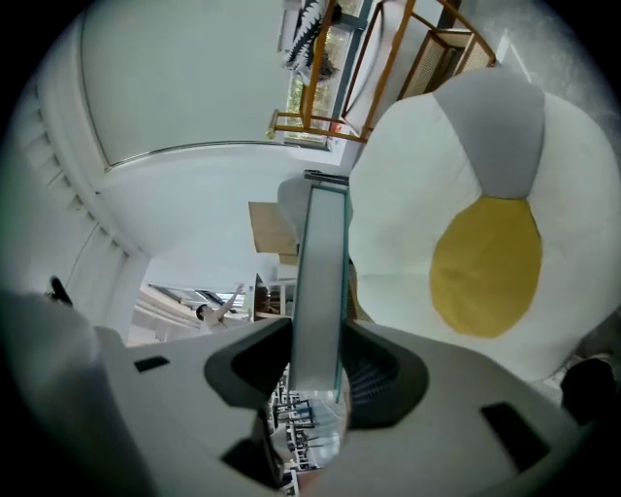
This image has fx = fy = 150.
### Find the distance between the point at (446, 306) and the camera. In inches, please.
13.8

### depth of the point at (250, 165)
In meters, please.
0.798

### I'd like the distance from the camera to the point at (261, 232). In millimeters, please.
1263

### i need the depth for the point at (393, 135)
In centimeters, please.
32.6

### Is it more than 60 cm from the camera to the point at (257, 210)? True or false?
true

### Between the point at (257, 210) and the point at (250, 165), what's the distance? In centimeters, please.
36.1

